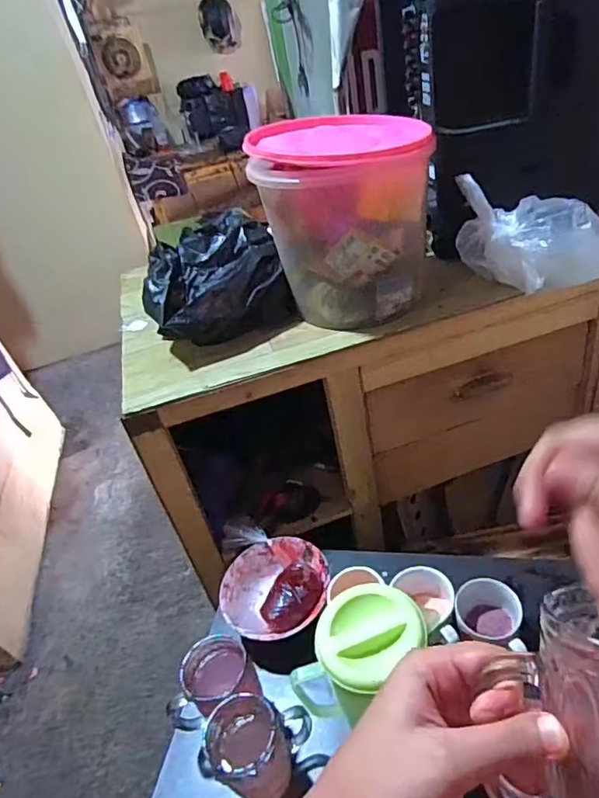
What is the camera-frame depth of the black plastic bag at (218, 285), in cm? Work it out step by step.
Edge pixels: (142, 301), (280, 258)
True span across the line of sight ~ 22.4 cm
Span in the image = sqrt((280 - 142)**2 + (301 - 258)**2) = 145 px
Focal length ~ 540 px
Distance = focal length * true span / span in the image = 540 * 22.4 / 145 = 83.4 cm
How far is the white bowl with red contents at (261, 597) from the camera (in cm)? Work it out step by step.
Edge pixels: (218, 589), (325, 589)
True span across the line of sight ~ 15.2 cm
Span in the image = 325 - 218 = 107 px
Distance = focal length * true span / span in the image = 540 * 15.2 / 107 = 76.7 cm
